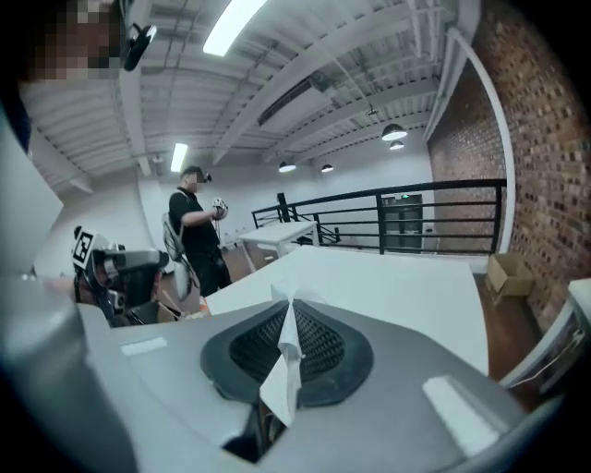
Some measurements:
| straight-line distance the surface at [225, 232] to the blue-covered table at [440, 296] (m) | not in frame |
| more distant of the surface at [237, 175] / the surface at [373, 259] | surface at [237, 175] |
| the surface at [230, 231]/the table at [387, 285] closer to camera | table at [387, 285] |
